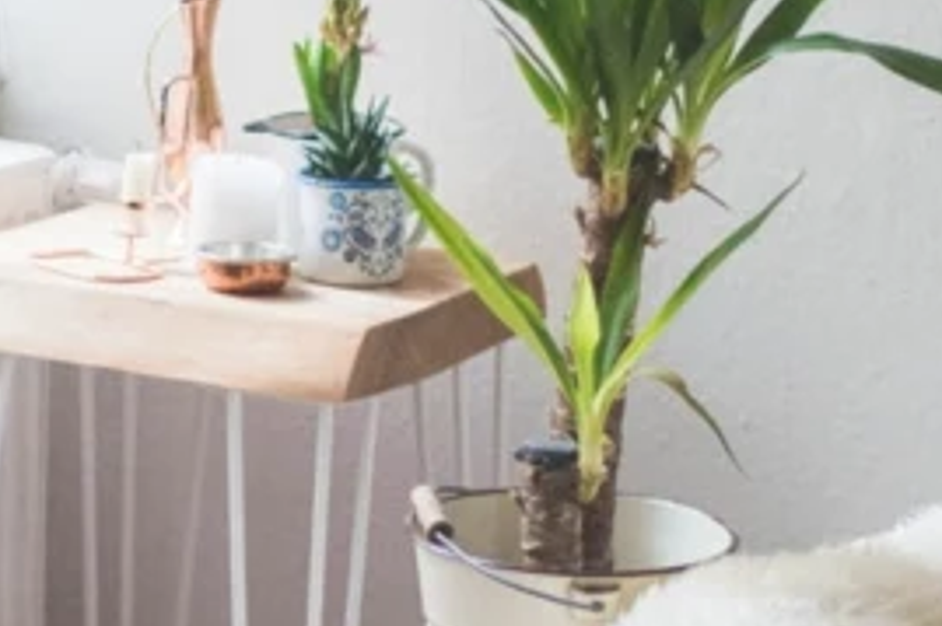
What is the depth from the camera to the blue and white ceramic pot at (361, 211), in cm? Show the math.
Edges: (311, 142), (311, 283)
Real span parallel to the image plane ≈ 10.9 cm
Span in pixels = 283 - 142 = 141 px
Focal length ≈ 4330 px
Distance from the camera = focal length * real span / span in pixels = 4330 * 10.9 / 141 = 334.7 cm
